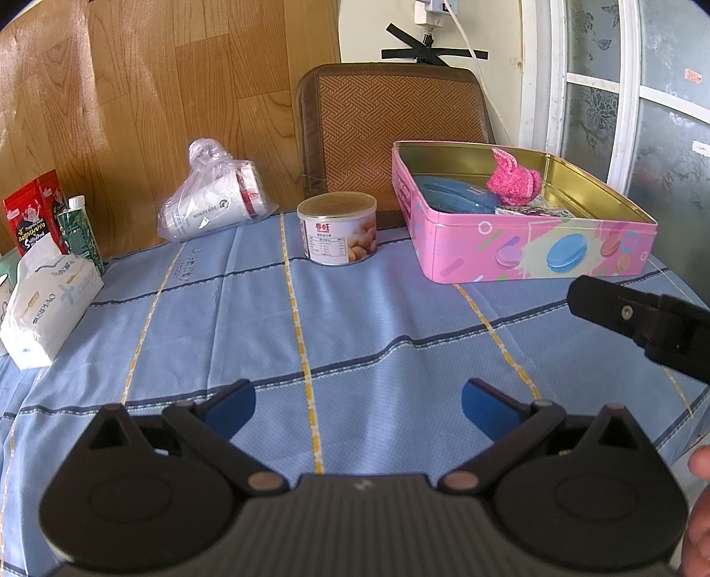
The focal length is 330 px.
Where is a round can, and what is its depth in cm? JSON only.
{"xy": [337, 228], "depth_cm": 30.9}
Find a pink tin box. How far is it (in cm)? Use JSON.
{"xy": [532, 248], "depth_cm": 27.3}
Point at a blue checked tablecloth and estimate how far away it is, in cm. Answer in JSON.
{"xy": [355, 319], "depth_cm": 26.6}
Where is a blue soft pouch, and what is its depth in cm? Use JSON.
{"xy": [457, 195], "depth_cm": 36.8}
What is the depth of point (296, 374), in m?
0.23
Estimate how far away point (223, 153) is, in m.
0.41
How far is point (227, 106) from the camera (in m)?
0.42
